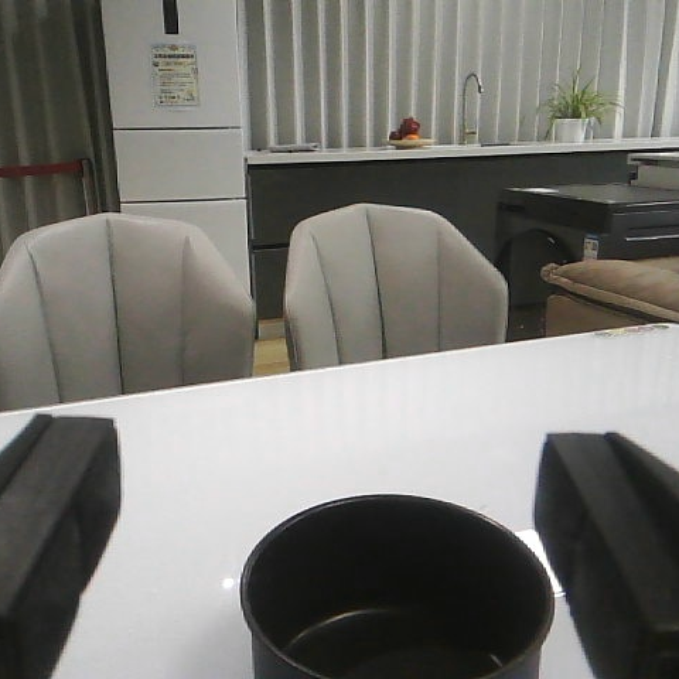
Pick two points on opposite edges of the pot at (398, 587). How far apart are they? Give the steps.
Physical size ≈ 16.3 cm
Opposite edges: (241, 587), (550, 587)
Size in the image = 550 - 241 = 309 px
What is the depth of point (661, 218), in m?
2.10
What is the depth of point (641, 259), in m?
2.11
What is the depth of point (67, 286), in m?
1.27
